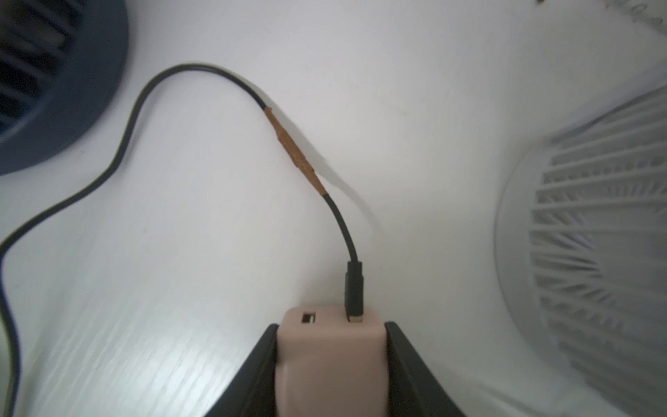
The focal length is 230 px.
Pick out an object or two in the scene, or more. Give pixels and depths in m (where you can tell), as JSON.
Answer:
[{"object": "dark blue desk fan", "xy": [46, 72]}, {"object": "white fan", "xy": [595, 253], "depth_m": 0.083}, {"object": "brown taped joint", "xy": [294, 151], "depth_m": 0.112}, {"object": "pink USB adapter", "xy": [330, 357], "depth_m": 0.077}]

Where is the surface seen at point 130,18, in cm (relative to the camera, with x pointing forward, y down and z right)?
(12.1, -9.0, -10.3)

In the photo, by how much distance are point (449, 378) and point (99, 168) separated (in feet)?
0.641

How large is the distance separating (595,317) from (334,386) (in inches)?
3.72

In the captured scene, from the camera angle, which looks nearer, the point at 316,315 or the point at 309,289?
the point at 316,315

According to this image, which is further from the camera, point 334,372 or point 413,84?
point 413,84

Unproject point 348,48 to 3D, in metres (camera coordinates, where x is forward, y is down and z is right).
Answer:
(0.124, -0.077, 0.010)

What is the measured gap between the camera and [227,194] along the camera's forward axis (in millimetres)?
115

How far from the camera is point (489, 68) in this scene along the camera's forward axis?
0.412 feet

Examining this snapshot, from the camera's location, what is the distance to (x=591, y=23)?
0.424ft

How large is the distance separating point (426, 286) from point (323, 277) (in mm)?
52

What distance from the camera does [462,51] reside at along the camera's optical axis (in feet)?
0.413

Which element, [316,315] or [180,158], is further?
[180,158]

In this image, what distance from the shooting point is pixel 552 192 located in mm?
96

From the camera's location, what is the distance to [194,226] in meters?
0.113

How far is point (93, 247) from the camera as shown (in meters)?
0.110

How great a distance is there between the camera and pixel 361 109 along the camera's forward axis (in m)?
0.122

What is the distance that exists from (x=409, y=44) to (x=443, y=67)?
0.071 feet
